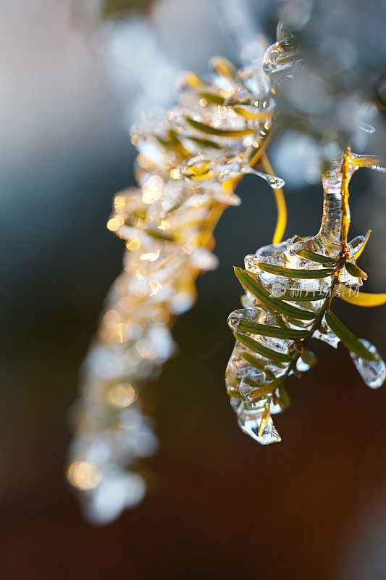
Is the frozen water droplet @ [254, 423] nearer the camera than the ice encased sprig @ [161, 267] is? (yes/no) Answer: Yes.
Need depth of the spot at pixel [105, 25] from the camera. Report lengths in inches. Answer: About 7.6 inches.
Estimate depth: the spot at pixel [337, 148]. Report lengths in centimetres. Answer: About 9.8 centimetres.
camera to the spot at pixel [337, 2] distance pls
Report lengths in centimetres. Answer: About 10.2 centimetres.
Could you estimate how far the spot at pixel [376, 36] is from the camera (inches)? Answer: About 3.9 inches.
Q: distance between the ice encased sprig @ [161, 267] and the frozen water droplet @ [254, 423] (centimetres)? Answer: About 5.7 centimetres.
